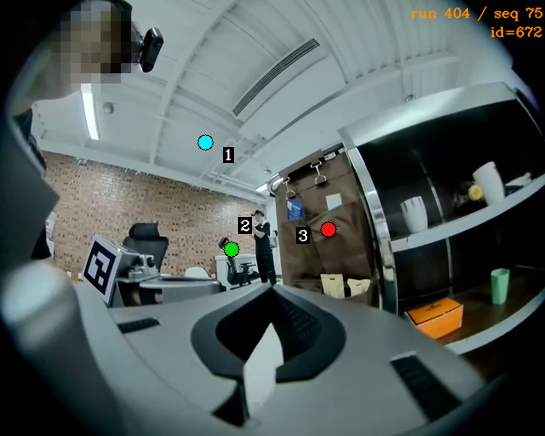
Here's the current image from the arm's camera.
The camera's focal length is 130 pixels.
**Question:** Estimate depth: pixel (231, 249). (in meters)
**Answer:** 2.26 m

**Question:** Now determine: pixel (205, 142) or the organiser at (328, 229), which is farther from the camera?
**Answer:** pixel (205, 142)

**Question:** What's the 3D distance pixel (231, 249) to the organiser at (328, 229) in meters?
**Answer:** 2.24 m

